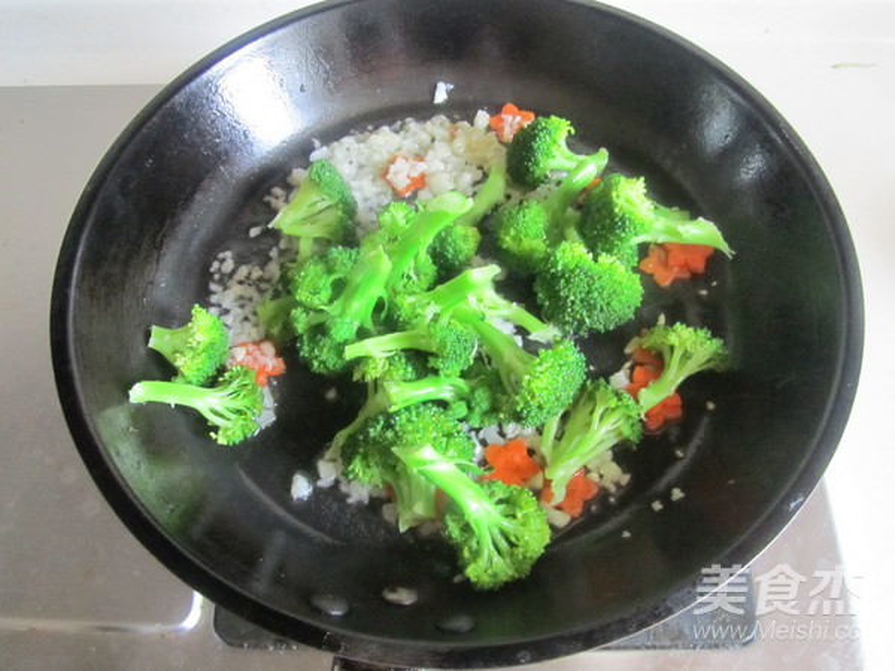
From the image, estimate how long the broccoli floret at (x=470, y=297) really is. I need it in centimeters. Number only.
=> 6.2
